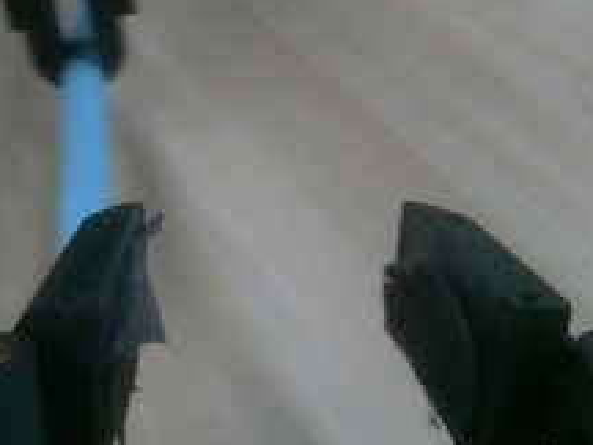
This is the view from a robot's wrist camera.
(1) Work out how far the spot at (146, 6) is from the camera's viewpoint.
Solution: About 25.6 cm.
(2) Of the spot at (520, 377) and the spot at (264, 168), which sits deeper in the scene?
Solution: I think the spot at (264, 168).
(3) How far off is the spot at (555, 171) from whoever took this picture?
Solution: Around 20.3 cm.
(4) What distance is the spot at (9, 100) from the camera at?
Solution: It's roughly 21.2 cm from the lens.
